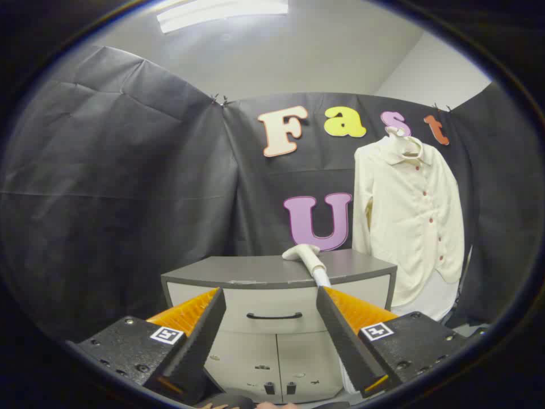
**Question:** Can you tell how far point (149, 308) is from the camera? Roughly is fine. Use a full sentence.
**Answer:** The camera sees point (149, 308) at a depth of 39 cm.

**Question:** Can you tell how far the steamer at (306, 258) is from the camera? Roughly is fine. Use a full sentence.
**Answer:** The camera sees the steamer at (306, 258) at a depth of 37 cm.

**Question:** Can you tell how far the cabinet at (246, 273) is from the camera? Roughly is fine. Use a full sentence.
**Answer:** The camera sees the cabinet at (246, 273) at a depth of 38 cm.

